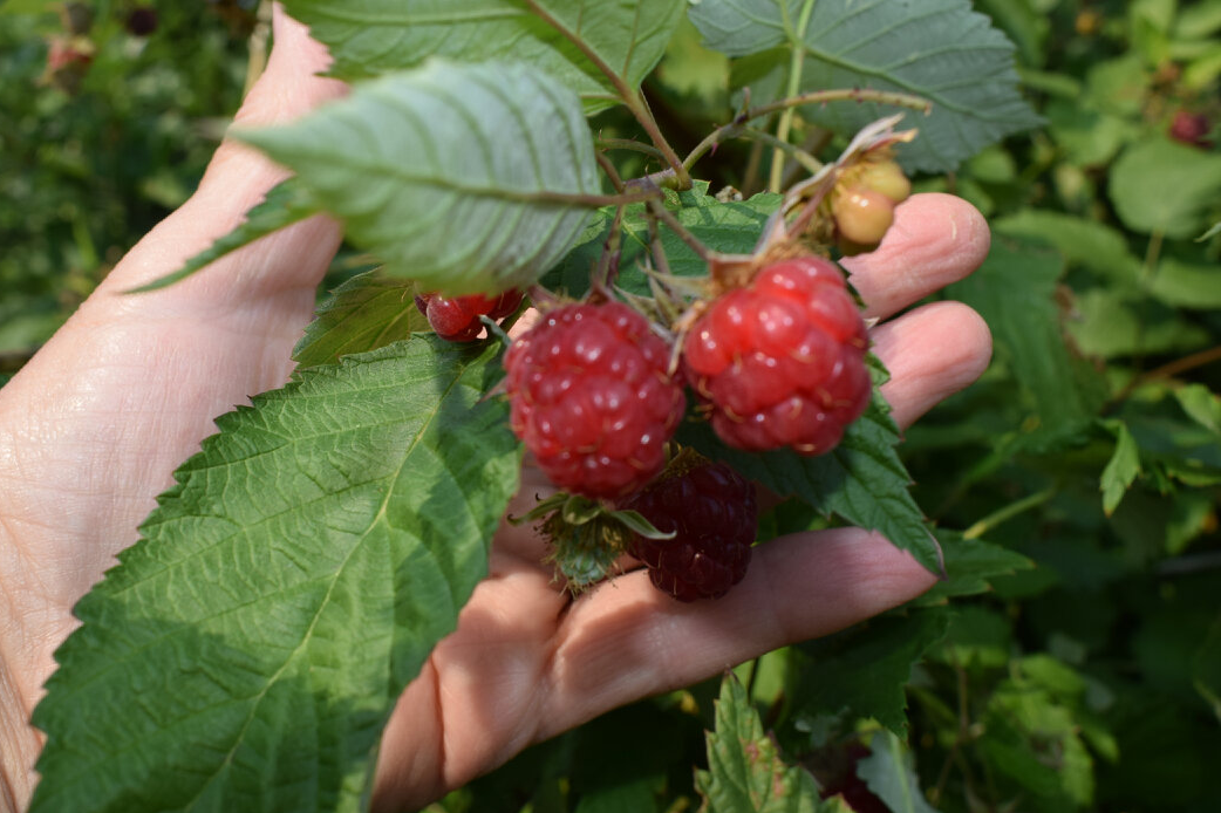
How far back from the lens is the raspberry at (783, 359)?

It's roughly 12.4 centimetres from the lens.

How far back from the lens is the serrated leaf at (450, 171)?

It's roughly 11.3 centimetres from the lens.

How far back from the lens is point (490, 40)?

It's roughly 14.3 centimetres from the lens.

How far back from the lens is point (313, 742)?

It's roughly 14.2 centimetres from the lens.

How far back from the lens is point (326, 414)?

It's roughly 16.5 centimetres from the lens.

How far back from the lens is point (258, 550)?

It's roughly 15.6 centimetres from the lens.

